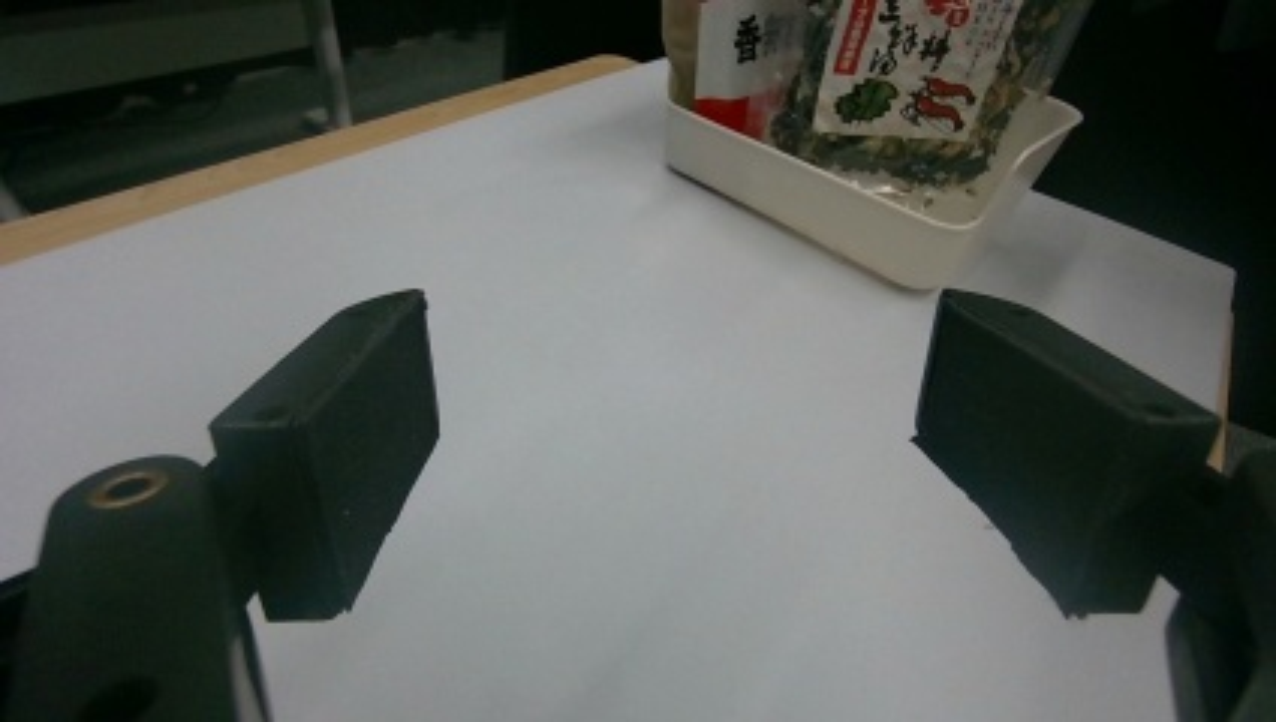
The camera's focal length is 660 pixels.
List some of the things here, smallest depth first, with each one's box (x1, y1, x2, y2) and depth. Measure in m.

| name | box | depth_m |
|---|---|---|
| white plastic tray | [665, 99, 1080, 289] | 0.373 |
| seasoning packet | [665, 0, 1089, 208] | 0.392 |

